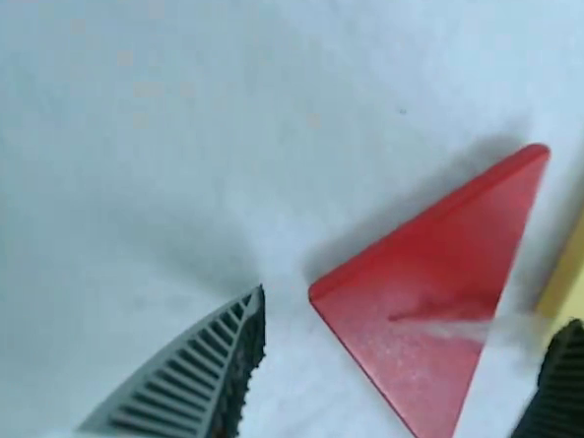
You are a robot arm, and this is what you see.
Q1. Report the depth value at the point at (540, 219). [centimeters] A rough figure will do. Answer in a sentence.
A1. The depth of the point at (540, 219) is 11 centimeters.

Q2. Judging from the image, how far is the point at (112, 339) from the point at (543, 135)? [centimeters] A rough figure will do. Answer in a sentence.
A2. The 3D distance between the point at (112, 339) and the point at (543, 135) comes to 12 centimeters.

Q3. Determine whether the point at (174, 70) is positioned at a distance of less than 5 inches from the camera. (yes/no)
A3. Yes

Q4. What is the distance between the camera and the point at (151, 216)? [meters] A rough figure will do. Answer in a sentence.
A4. Relative to the camera, the point at (151, 216) sits at a depth of 0.11 meters.

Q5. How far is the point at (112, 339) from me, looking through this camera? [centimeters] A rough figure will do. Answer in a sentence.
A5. The distance from the camera to the point at (112, 339) is 12 centimeters.

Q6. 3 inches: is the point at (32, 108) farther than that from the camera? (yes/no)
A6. Yes

